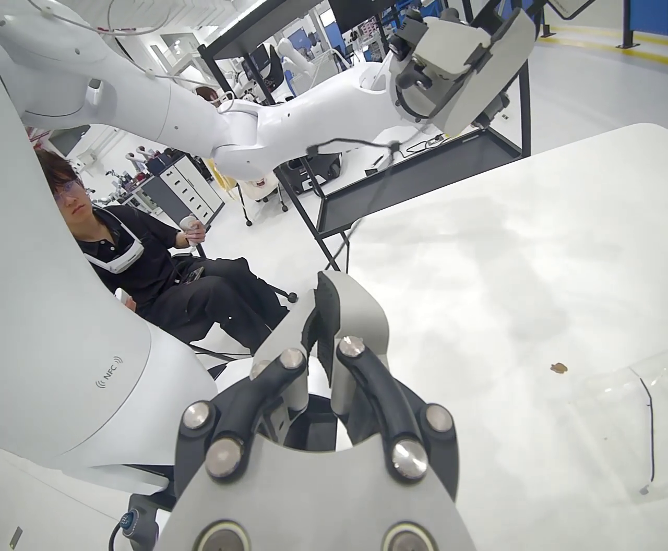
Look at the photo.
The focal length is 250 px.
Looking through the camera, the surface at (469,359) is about 11.2 inches away.
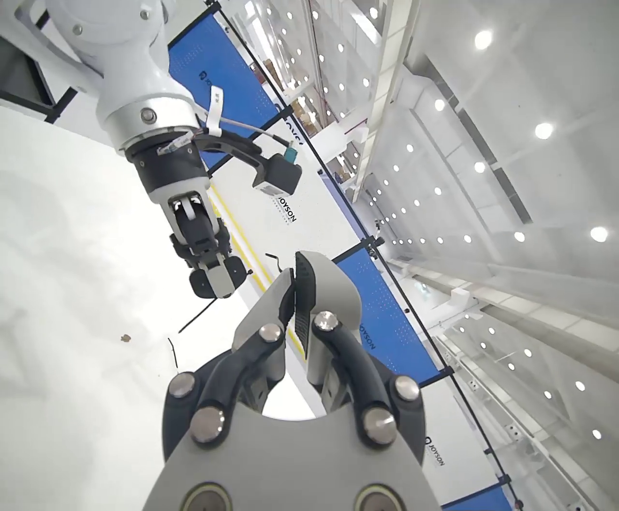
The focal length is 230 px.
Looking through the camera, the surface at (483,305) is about 189.2 inches away.
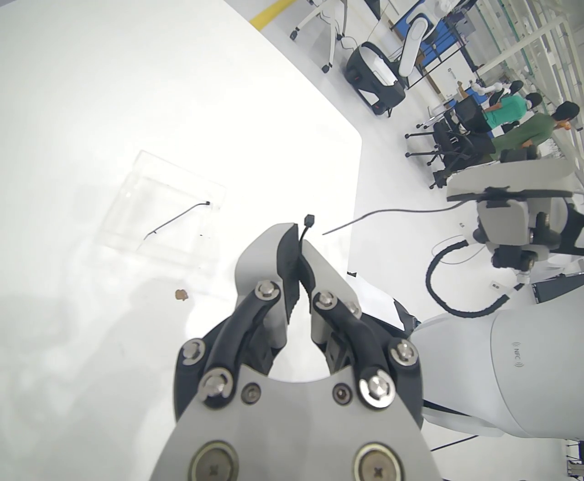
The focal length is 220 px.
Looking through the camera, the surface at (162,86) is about 11.4 inches away.
